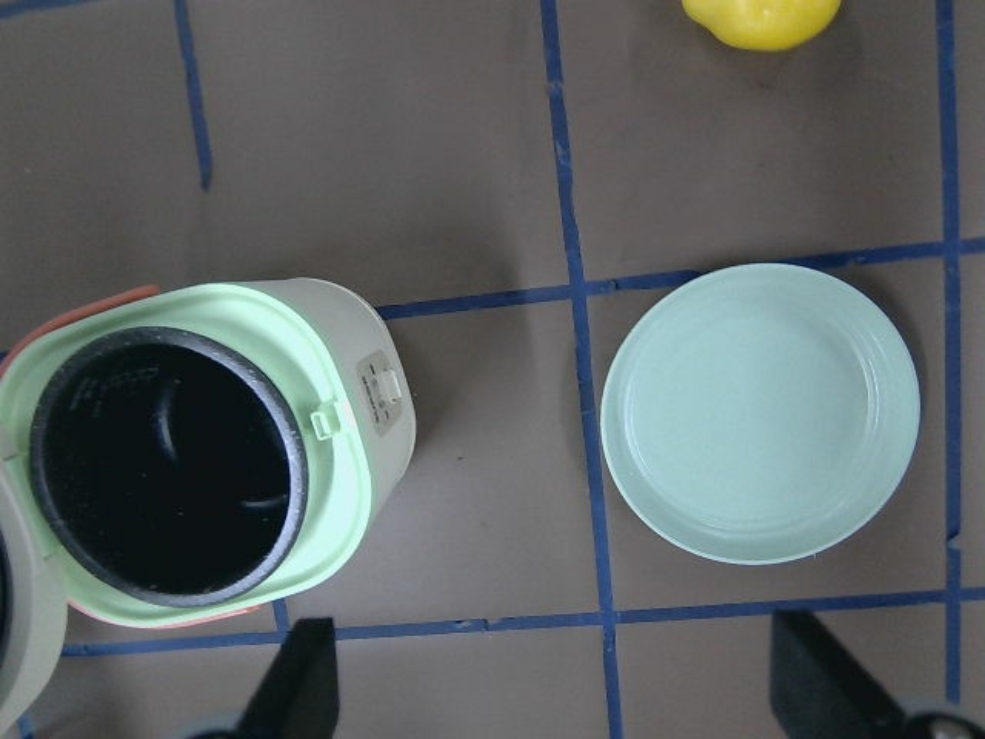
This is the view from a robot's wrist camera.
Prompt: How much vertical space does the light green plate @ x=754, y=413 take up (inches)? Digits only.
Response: 0.7

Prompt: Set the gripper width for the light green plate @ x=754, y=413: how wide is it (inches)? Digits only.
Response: 8.0

